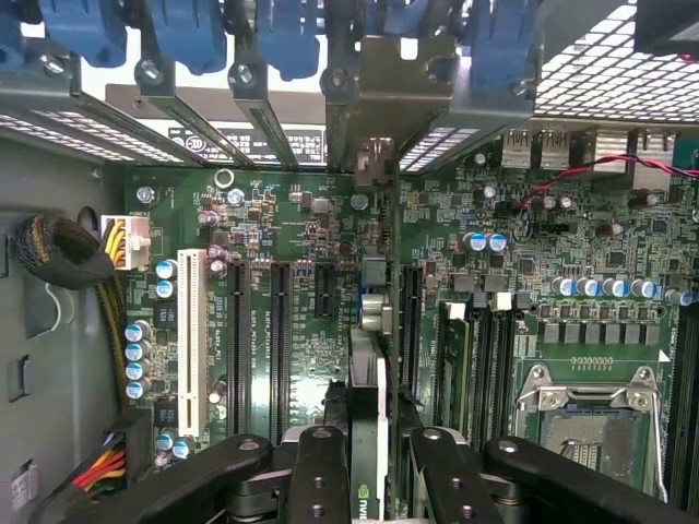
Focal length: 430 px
I'm trying to figure out if the gpu near <366, 404> or the spot at <607, 425> is closer to the camera. Which? -> Going with the gpu near <366, 404>.
How much farther than the spot at <636, 93> is the spot at <559, 124> from the camera? -> Approximately 0.037 m.
distance camera the green motherboard near <294, 225> -> Looks like 0.206 m.
Find the depth of the spot at <620, 426>. -> 0.219 m, roughly.
Estimate how far from the lens the spot at <599, 384> is. -> 0.216 m.
Less than 0.3 m from the camera: is that where the spot at <679, 224> is? Write 1 for yes and 0 for no. -> 1
Give me the depth of the spot at <674, 352>. -> The camera is 0.220 m from the spot at <674, 352>.
